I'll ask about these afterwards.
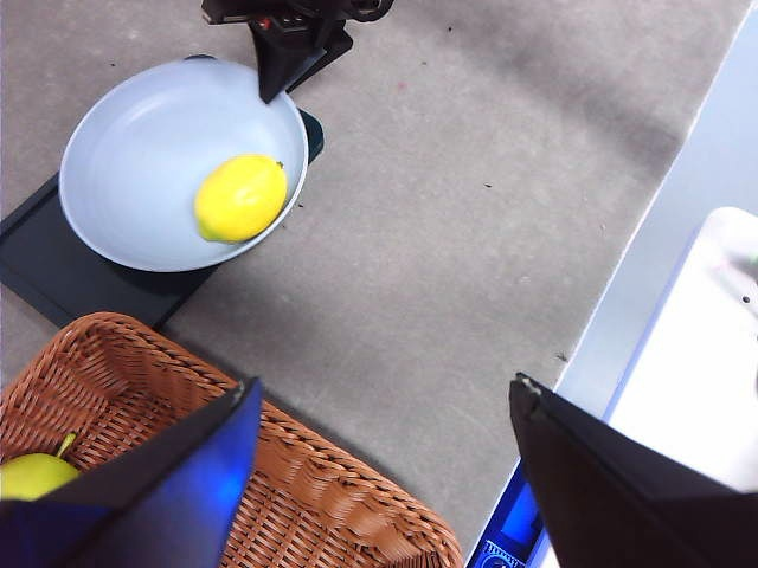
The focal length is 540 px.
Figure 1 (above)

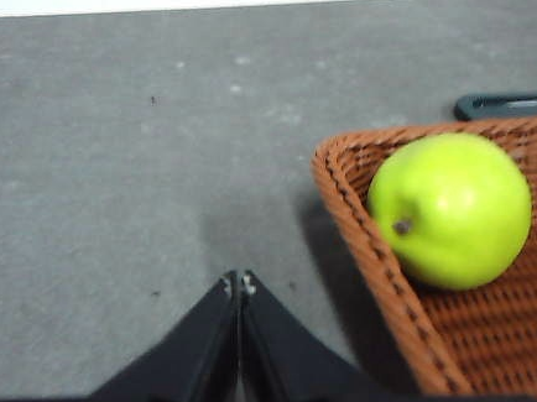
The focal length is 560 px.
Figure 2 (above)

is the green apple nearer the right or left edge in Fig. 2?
Right
